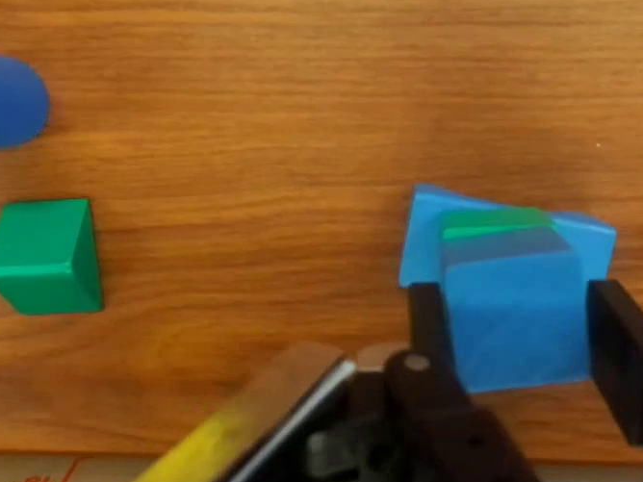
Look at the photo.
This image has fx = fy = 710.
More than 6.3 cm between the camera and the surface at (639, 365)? yes
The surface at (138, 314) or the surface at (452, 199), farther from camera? surface at (138, 314)
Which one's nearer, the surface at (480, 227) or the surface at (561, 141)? surface at (480, 227)
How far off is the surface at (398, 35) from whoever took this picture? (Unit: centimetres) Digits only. 23
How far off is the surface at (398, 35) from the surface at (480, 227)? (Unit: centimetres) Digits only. 8
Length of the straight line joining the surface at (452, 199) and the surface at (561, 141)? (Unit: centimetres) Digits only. 5
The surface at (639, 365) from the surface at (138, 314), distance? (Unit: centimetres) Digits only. 18
